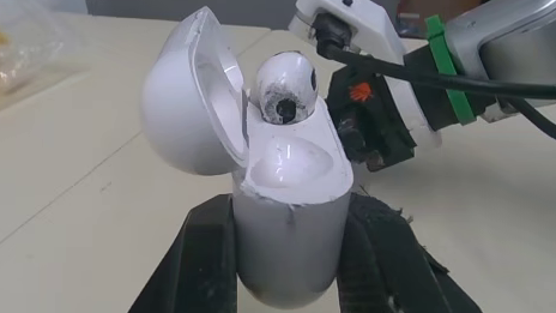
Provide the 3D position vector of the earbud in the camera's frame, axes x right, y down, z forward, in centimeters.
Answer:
(0.7, -1.6, 8.6)
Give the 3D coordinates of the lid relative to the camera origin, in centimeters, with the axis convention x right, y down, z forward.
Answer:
(-0.8, -1.1, 7.3)
